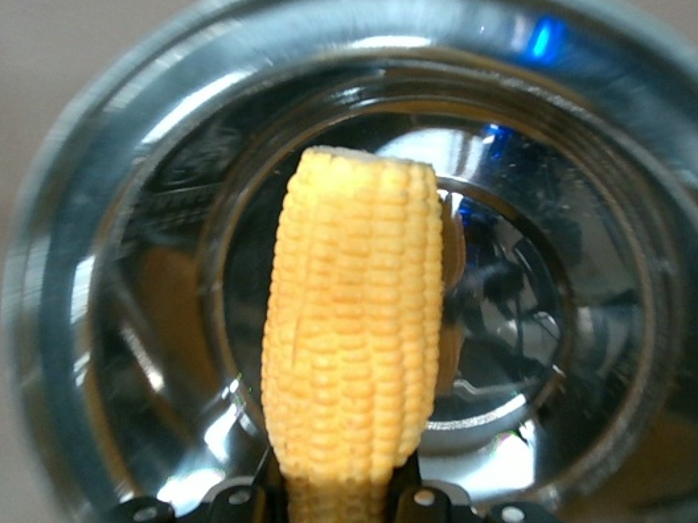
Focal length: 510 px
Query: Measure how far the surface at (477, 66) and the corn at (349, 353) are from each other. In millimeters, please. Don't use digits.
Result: Eighty-five millimetres.
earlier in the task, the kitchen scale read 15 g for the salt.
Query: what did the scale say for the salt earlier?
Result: the scale read 15 g for the salt.
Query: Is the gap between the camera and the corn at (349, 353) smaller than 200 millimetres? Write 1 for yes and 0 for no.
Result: 1
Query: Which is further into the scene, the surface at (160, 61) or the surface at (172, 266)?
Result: The surface at (172, 266).
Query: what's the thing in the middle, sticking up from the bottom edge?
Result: it's a cob of yellow corn.
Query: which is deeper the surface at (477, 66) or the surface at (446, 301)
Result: The surface at (446, 301).
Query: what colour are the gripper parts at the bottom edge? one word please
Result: black
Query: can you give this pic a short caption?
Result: corn cob held over a shiny metal bowl
